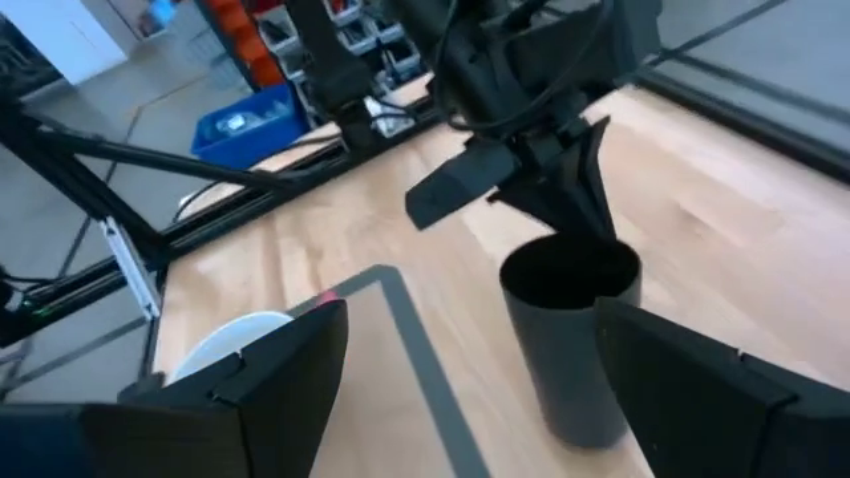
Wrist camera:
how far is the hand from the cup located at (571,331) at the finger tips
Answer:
0.143 m in a straight line.
